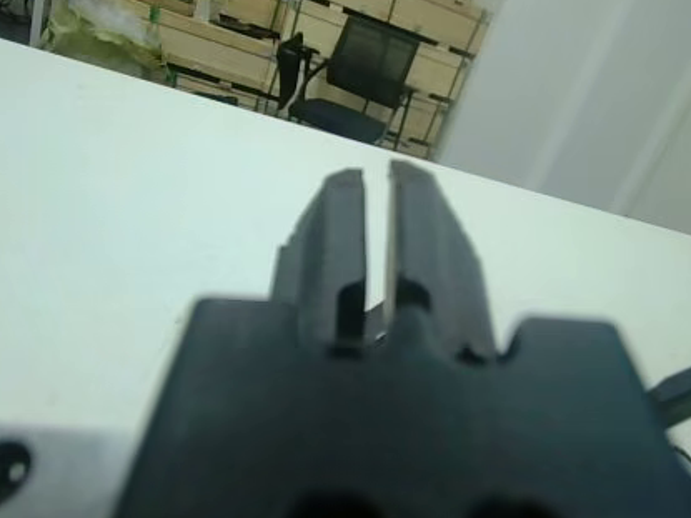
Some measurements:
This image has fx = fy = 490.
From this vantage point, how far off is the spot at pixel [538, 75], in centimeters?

Around 302.6 cm

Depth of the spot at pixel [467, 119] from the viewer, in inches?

Around 125.4 in

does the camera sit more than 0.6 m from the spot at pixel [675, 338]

No

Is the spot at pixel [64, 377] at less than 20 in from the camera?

Yes

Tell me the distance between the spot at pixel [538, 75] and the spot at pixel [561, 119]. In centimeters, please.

Around 33.9 cm

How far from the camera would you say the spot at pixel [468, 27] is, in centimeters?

Around 321.2 cm

